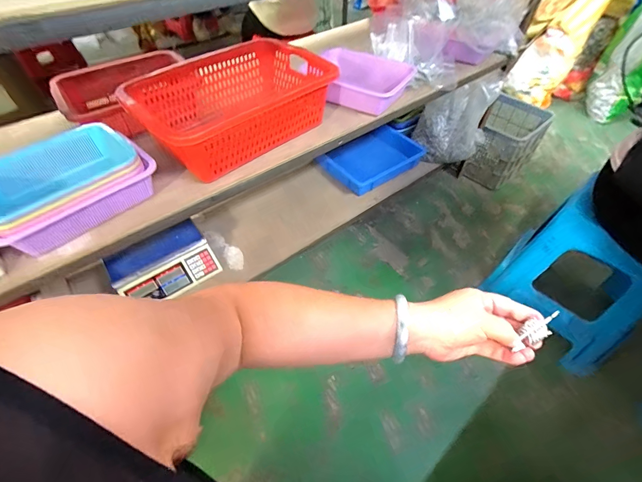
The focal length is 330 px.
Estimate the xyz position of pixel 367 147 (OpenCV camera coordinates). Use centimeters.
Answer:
(20.5, -41.5, 147.4)

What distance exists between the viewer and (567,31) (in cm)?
198.4

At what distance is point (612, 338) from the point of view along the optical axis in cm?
96.1

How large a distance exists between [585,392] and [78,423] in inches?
51.36

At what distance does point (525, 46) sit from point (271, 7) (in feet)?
5.628

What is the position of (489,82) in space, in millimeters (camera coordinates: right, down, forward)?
(642, -603, 1263)

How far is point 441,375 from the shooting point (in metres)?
1.037

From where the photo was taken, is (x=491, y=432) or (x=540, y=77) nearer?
(x=491, y=432)

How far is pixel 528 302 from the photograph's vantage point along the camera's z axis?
3.337ft

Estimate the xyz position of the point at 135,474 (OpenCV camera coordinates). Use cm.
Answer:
(-7.5, 9.5, 13.5)

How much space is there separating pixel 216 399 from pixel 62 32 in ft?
3.044

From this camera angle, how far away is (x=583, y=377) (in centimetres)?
103.0

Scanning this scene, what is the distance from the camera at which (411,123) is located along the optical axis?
1518 millimetres

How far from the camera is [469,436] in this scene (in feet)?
3.315

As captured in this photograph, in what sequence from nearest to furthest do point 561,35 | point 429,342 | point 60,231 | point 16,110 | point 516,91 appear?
point 429,342 → point 60,231 → point 16,110 → point 561,35 → point 516,91

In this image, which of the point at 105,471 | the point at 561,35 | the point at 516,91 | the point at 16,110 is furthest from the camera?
the point at 516,91

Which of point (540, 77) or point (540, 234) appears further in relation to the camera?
point (540, 77)

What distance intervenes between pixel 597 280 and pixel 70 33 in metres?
1.587

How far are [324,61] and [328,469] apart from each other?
110.3 centimetres

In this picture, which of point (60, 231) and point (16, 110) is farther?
point (16, 110)

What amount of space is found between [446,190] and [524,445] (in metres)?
1.056

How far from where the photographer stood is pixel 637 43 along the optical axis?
177.0cm

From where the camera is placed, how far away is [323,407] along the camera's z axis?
100.7cm
